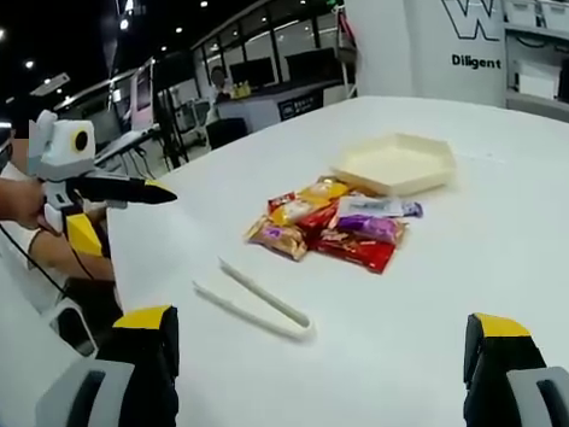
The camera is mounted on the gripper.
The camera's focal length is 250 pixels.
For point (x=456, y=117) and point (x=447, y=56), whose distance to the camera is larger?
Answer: I'd go with point (x=447, y=56).
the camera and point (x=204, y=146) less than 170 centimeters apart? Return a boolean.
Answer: False
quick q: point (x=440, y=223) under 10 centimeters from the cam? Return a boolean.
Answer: False
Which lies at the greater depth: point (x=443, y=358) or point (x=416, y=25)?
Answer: Point (x=416, y=25) is more distant.
